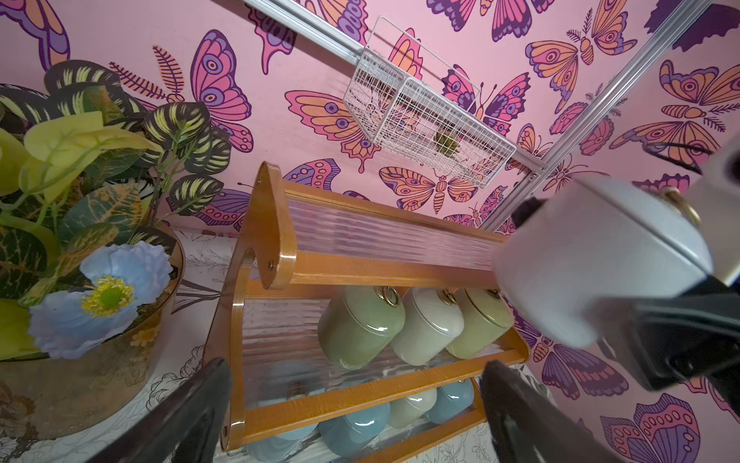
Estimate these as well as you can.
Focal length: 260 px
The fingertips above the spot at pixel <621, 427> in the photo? Yep.
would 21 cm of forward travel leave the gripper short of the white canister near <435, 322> Nope.
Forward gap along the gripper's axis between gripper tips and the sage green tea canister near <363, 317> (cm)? Close to 12.1 cm.
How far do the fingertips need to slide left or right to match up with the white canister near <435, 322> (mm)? My estimate is 88 mm right.
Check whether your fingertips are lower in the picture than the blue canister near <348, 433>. Nope.
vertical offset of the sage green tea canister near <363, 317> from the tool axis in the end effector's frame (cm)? Move the gripper 9.4 cm down.
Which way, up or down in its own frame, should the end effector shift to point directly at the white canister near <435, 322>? Move down.
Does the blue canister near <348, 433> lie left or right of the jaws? I'm going with left.
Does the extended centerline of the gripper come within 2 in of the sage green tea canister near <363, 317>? Nope.
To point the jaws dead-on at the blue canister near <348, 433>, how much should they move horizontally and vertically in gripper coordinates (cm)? The gripper should go 1.1 cm left and 25.8 cm down.
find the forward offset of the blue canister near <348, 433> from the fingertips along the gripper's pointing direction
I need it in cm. Looks like 11.0 cm.
